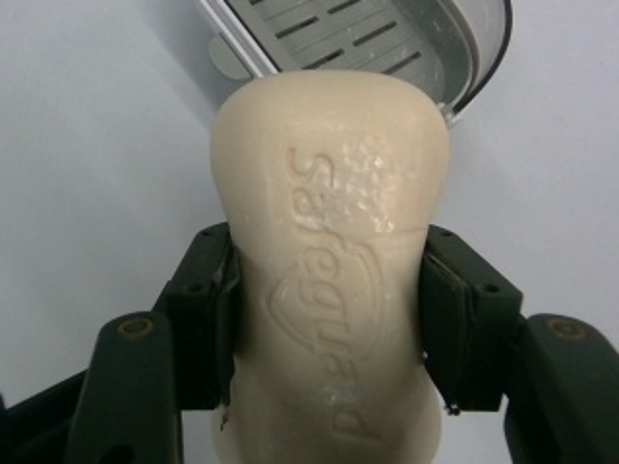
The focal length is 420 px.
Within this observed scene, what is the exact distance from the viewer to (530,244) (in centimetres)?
20.6

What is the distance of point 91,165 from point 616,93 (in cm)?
26.2

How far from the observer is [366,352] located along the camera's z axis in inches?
3.03

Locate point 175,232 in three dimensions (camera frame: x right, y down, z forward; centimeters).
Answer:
(-6.0, 0.0, 18.3)

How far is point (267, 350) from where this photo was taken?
0.078 meters

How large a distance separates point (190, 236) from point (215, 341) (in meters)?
0.120

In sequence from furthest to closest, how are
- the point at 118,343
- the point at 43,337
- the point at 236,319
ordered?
1. the point at 43,337
2. the point at 236,319
3. the point at 118,343

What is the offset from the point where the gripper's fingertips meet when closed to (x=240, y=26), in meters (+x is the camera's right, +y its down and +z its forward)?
(-0.026, -0.077, 0.030)

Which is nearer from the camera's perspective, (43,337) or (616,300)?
(43,337)

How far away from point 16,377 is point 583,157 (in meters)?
0.282

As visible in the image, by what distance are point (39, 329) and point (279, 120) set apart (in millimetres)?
159

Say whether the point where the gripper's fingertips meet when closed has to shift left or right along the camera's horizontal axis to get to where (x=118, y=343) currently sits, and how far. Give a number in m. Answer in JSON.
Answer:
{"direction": "left", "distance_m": 0.032}

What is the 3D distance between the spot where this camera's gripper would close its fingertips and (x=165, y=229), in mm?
97

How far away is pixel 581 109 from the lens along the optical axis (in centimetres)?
22.0

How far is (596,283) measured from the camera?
0.210m

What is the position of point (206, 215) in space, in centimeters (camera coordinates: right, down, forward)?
(-4.6, -0.7, 18.5)

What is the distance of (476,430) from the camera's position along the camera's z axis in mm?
189

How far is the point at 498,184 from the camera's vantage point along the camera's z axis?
0.684 ft

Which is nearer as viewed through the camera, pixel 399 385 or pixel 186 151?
pixel 399 385

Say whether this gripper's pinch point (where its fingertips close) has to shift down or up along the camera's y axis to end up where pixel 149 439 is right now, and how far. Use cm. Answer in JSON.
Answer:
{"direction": "down", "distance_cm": 1.7}

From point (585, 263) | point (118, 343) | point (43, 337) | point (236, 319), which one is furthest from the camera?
point (585, 263)

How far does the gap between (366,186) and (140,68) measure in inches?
6.22

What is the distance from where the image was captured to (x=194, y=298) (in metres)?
0.068

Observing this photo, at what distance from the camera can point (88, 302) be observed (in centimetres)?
17.5

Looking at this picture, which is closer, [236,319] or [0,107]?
[236,319]

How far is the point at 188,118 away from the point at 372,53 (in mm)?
85

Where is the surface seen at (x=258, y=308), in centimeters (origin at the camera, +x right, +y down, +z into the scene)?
(-1.0, 1.4, 7.8)
